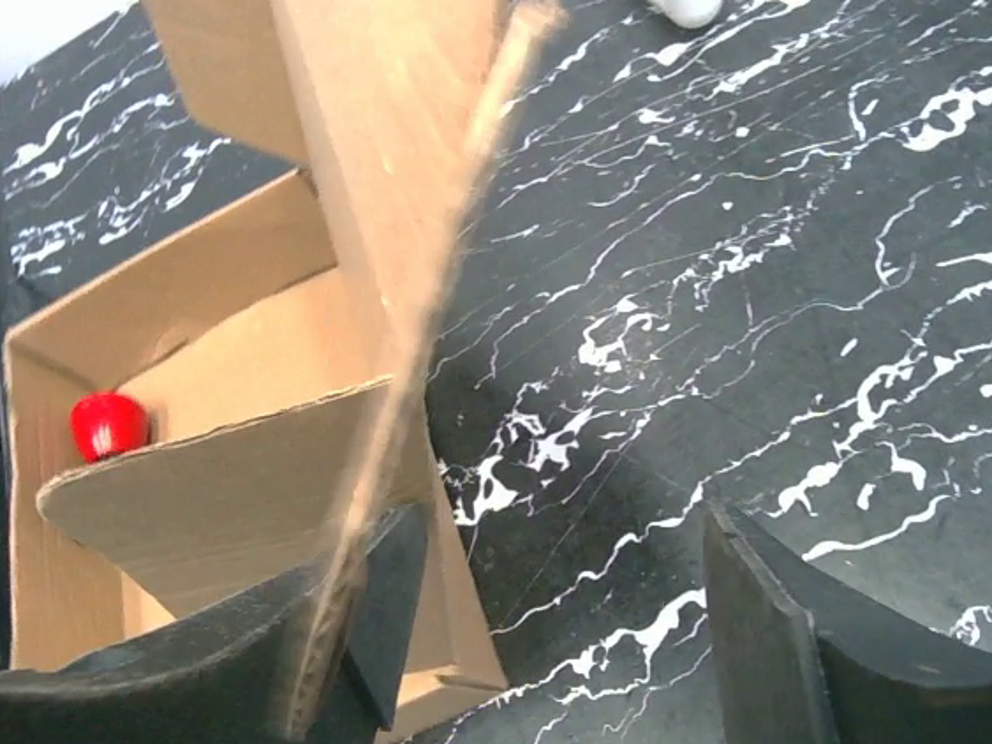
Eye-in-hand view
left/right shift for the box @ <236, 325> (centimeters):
left by 20
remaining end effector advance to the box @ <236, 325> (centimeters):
25
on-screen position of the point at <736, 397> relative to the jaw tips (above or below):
above
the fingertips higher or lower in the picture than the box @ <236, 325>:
lower
